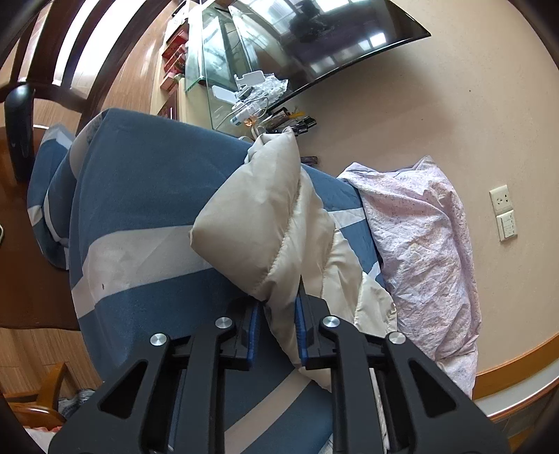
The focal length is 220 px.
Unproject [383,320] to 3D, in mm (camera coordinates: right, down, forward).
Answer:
(152, 136, 266)

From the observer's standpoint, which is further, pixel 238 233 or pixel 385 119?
pixel 385 119

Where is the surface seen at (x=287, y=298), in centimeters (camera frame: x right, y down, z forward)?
(0.4, 3.4, 9.8)

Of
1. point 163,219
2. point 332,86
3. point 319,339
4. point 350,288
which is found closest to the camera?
point 319,339

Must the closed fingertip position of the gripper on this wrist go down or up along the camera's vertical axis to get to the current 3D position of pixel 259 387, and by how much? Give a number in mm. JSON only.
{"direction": "down", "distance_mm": 77}

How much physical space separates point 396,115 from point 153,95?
111.3cm

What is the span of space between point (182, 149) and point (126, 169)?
0.04 metres

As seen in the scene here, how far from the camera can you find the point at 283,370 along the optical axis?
0.14m

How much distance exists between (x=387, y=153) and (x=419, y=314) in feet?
1.71

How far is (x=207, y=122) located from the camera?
0.62m

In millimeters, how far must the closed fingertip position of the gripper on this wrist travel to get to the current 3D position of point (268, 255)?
43

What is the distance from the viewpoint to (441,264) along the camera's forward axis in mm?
422

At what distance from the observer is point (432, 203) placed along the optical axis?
45.7cm

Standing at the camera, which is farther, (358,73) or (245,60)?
(245,60)

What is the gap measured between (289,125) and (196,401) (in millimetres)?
853

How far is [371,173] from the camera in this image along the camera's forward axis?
0.50 meters

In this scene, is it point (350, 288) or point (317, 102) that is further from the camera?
point (317, 102)

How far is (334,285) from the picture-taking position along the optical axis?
0.625 feet

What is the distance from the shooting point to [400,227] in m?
0.45

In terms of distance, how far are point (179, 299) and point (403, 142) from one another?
0.77 meters

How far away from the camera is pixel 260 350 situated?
0.433 feet

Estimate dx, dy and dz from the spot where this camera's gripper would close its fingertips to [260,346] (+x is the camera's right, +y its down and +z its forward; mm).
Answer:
(-13, 48, 3)

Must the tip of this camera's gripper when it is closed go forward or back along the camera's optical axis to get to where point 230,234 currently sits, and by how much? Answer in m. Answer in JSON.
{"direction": "back", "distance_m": 0.042}

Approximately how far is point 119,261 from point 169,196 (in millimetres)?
48

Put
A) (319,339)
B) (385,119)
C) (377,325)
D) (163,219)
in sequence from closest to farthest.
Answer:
(319,339) < (163,219) < (377,325) < (385,119)

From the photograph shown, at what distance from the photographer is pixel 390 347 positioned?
0.06 metres

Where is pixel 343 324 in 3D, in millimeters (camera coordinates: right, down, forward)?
(25, 38, 75)
